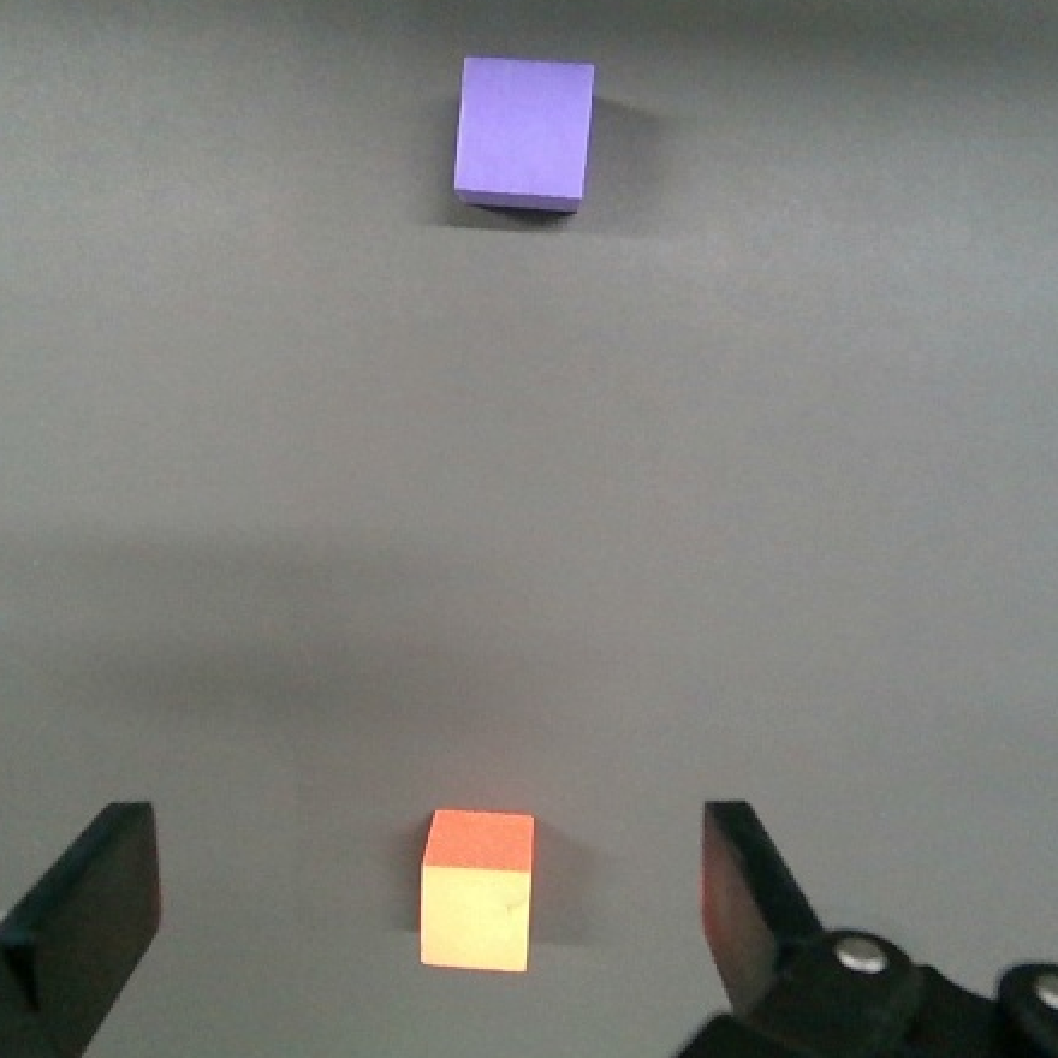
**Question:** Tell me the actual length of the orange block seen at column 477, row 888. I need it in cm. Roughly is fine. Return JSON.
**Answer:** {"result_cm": 9}

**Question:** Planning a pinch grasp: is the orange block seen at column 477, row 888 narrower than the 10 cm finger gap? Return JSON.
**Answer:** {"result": true}

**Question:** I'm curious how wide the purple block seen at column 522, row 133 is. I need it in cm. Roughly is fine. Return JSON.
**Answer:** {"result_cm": 6}

